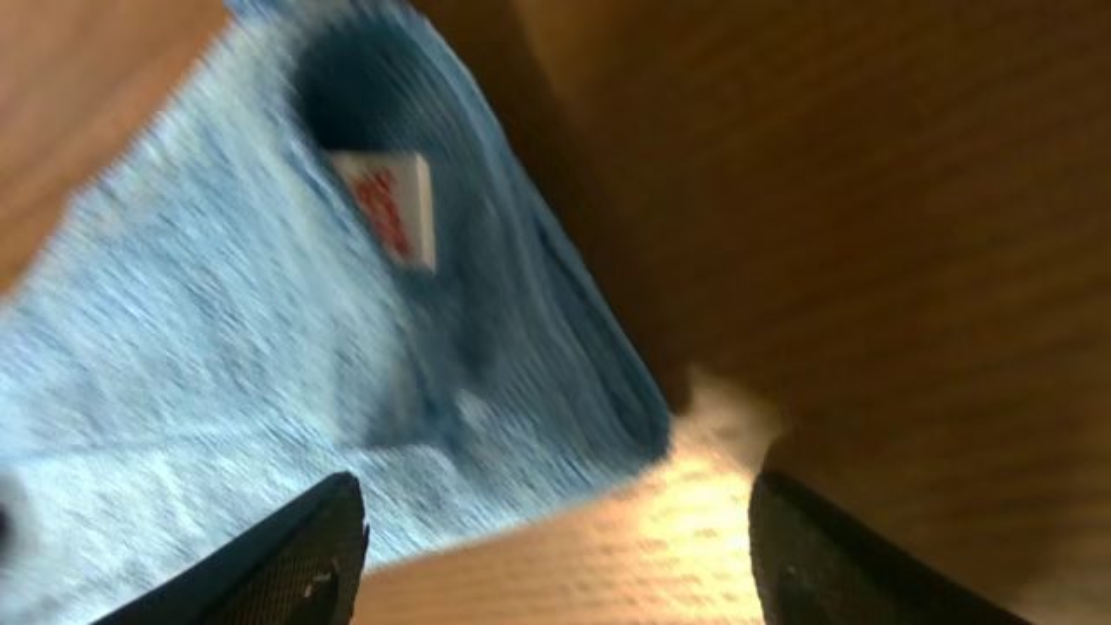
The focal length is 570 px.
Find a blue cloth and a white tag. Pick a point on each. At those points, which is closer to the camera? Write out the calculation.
Blue cloth: at (236, 361), depth ≈ 14.4 cm
White tag: at (387, 179), depth ≈ 10.9 cm
Depths: 10.9 < 14.4
Closer: white tag
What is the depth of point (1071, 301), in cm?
7.2
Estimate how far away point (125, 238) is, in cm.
15.7
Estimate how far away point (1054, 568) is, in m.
0.08
